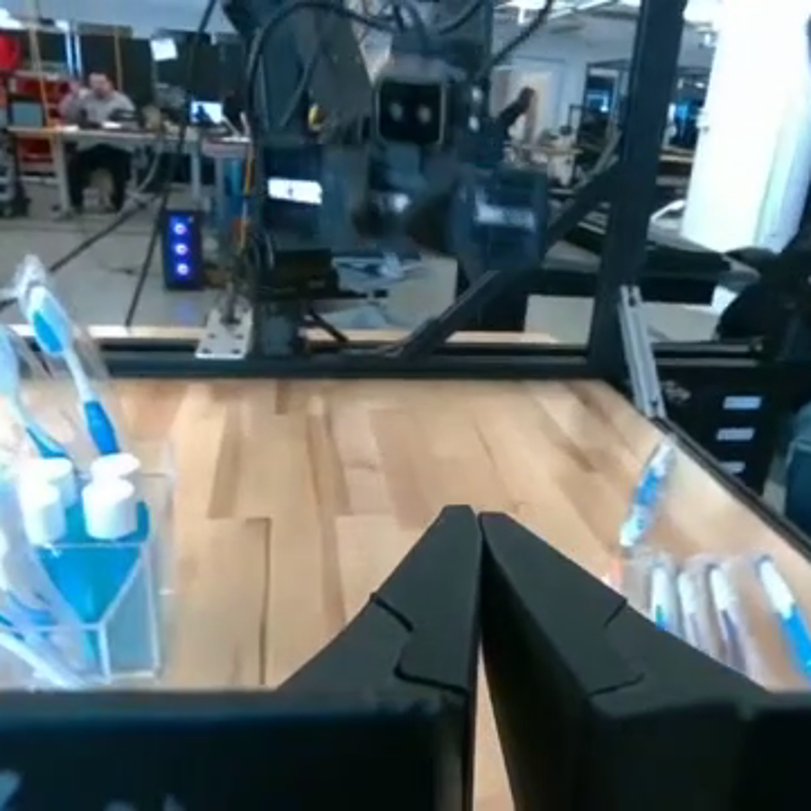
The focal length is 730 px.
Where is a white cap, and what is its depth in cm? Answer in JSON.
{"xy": [111, 496], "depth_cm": 34.6}
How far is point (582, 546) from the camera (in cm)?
40.4
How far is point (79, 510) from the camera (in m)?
0.35
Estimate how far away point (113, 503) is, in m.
0.35
